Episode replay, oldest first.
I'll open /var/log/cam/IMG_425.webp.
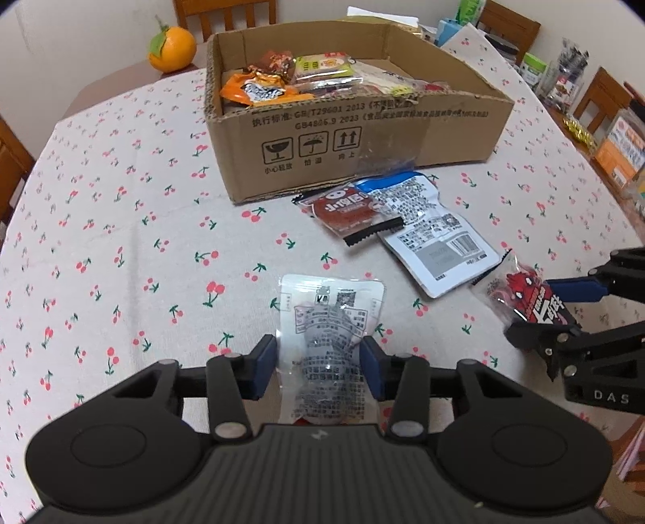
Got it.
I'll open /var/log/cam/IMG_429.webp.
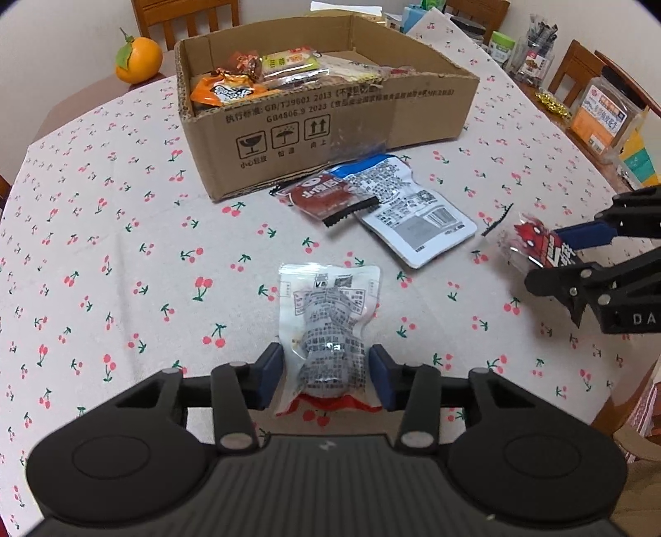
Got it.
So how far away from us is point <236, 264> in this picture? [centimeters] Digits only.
19.7

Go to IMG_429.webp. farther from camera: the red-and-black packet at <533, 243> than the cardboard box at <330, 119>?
no

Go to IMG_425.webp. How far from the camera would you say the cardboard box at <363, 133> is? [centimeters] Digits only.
19.1

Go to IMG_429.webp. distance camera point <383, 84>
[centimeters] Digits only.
18.8

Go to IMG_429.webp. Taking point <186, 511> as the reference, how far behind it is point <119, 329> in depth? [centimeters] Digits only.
13.2

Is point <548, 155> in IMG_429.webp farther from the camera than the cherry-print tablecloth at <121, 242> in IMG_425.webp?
yes

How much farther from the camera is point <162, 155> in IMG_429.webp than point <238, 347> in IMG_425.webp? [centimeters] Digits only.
8.5

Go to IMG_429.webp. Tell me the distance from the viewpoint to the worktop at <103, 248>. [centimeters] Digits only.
19.8

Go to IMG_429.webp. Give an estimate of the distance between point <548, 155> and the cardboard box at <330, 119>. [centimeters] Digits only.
29.7

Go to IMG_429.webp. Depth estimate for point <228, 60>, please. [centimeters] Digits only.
31.8

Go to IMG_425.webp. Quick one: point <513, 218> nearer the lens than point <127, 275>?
no

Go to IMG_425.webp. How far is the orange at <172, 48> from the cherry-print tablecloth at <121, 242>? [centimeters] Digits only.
34.0

